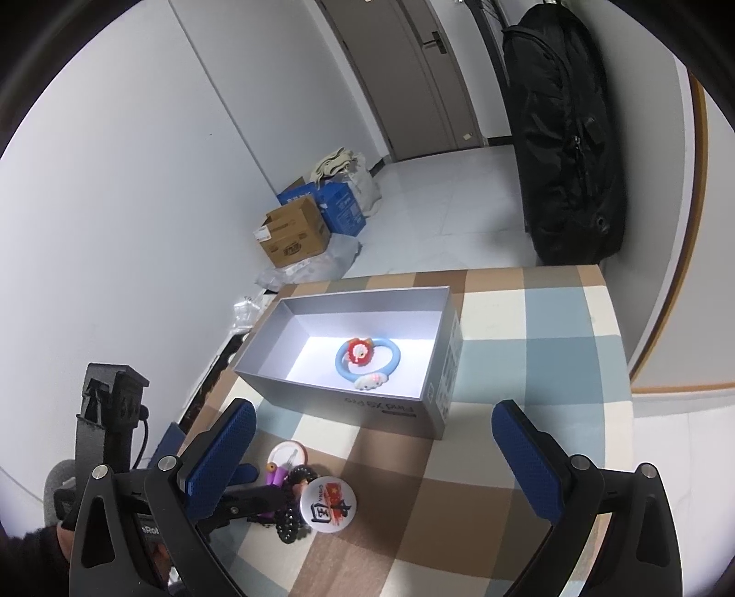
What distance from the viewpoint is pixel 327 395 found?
19.0 centimetres

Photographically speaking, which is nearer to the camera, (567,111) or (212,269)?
(567,111)

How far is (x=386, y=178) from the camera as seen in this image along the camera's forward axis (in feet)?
6.70

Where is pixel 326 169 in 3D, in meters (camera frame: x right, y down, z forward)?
(-0.252, -0.778, 1.314)

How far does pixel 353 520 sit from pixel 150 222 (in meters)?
1.11

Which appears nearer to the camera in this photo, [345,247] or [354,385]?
[354,385]

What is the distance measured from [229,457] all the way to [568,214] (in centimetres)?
45.9

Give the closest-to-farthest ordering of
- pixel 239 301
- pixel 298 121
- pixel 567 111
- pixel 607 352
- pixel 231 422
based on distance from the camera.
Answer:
pixel 231 422 → pixel 607 352 → pixel 567 111 → pixel 239 301 → pixel 298 121

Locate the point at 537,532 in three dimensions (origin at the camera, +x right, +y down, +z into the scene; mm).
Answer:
(99, 130, 114)

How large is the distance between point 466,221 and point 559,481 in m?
1.30

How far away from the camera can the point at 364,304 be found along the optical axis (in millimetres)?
255

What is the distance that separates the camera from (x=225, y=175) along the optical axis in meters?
1.02

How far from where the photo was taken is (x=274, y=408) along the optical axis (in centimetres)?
27.2

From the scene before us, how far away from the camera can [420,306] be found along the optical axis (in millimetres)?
234

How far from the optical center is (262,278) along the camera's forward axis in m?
1.21

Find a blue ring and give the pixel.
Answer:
[368,363]

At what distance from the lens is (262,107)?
112.3 centimetres
